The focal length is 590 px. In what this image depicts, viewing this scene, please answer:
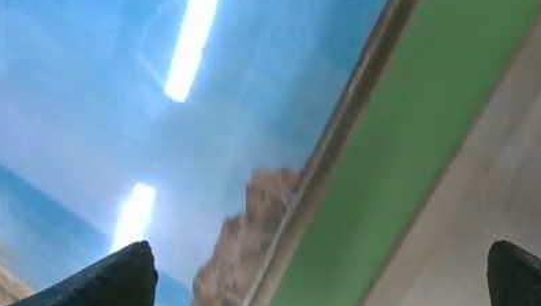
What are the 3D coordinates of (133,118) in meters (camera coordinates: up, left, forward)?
(0.011, 0.042, 0.188)

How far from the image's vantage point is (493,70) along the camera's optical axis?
136 millimetres

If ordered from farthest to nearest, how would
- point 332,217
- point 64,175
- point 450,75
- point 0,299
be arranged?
point 0,299
point 64,175
point 332,217
point 450,75

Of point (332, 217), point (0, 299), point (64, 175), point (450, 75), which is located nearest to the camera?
point (450, 75)

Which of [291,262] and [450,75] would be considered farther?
[291,262]

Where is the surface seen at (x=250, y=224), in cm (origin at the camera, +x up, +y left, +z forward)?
(-2.2, 0.6, 18.4)

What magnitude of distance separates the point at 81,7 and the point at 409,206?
0.111 meters

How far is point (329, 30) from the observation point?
15.1cm

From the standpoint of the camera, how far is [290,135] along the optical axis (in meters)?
0.167

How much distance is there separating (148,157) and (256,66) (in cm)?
5.1

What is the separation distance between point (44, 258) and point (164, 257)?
0.056m

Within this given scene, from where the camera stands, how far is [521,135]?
13.9cm

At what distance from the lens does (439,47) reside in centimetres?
14.0

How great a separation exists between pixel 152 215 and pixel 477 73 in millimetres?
115

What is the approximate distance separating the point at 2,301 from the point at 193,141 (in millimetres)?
128

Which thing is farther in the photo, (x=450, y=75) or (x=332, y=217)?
(x=332, y=217)

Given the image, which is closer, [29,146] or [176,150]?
[176,150]

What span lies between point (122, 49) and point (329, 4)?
2.62 inches

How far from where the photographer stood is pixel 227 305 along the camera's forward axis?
0.658 ft

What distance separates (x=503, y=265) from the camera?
0.427 feet

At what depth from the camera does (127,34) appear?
17.8 centimetres

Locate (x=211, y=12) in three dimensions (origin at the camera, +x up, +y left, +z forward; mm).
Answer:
(38, 16, 163)

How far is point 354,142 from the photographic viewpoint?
159 mm
